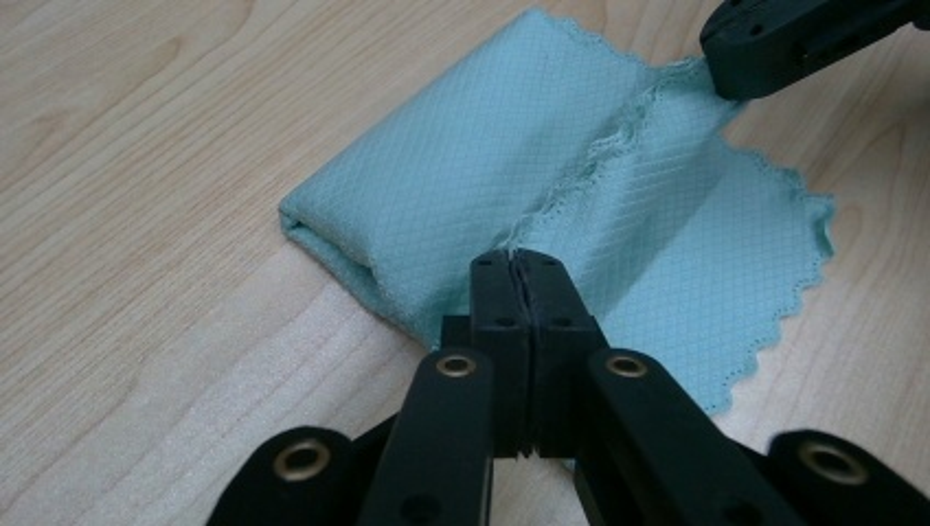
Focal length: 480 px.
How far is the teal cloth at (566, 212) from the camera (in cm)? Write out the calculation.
Actual size ≈ 12.5 cm
Edge pixels: (427, 87), (744, 374)
Size in pixels = √((744 - 427)² + (374 - 87)²) = 428 px
Distance from the camera = focal length × actual size / size in pixels = 480 × 12.5 / 428 = 14.0 cm
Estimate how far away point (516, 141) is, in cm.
14.0
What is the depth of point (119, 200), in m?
0.146
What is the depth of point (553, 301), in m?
0.085
